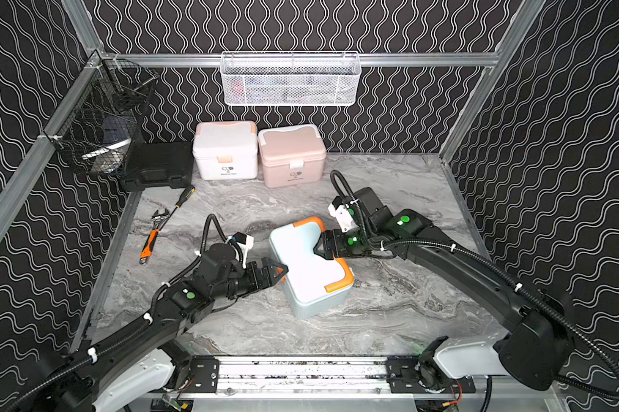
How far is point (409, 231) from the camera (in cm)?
55.6
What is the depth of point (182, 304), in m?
0.593
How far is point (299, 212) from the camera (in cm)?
106.8
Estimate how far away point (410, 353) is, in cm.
79.8
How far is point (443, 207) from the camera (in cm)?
107.6
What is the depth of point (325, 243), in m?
0.710
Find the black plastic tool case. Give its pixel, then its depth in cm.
(156, 163), 119.7 cm
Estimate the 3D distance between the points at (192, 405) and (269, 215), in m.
0.551
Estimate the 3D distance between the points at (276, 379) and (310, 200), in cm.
54.7
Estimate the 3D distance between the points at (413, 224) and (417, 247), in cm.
4.5
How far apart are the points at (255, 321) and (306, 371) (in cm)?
17.5
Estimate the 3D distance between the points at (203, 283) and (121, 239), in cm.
55.2
